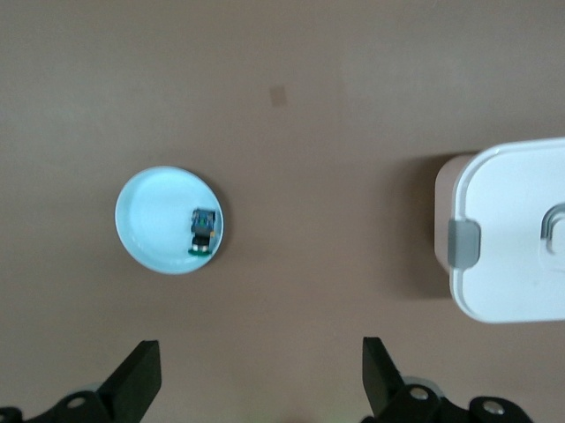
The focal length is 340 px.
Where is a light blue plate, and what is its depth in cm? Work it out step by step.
Location: (157, 200)
Edges: (169, 166), (169, 273)
Span in pixels = 273 − 166 = 107 px
Actual span ≈ 18.6 cm
Distance = focal length × actual span ÷ span in pixels = 340 × 18.6 ÷ 107 = 59.1 cm
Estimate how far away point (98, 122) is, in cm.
55.8
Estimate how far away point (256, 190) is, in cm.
57.6
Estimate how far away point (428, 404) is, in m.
0.098
